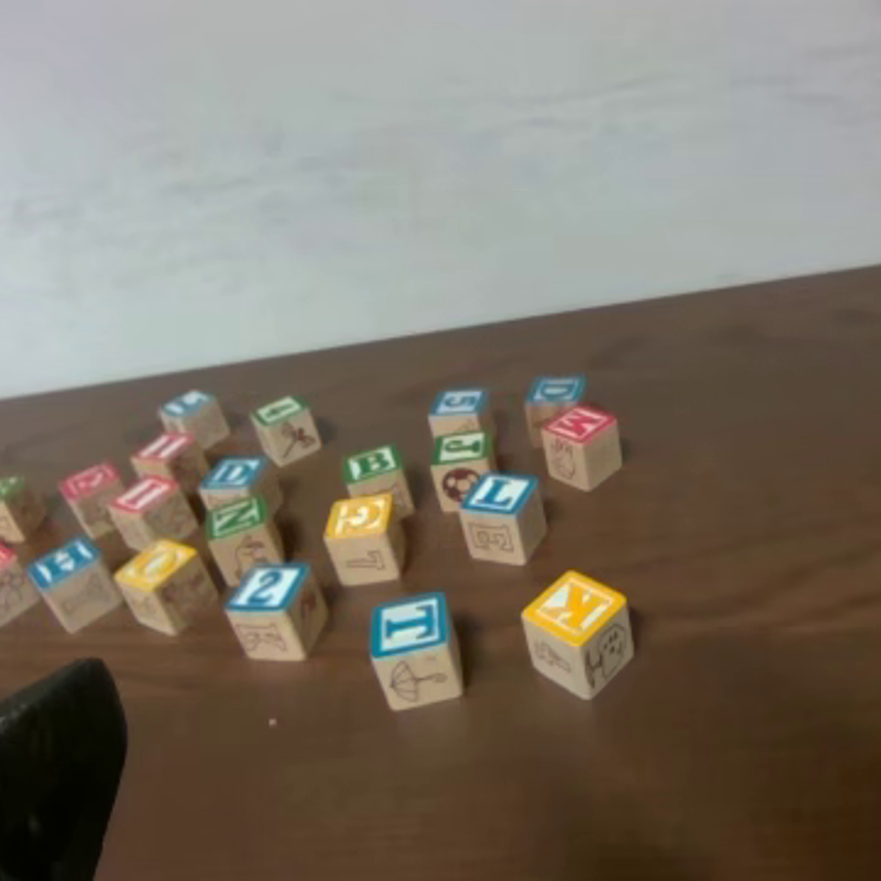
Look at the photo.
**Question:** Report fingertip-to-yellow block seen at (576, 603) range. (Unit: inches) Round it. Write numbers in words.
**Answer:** eight inches

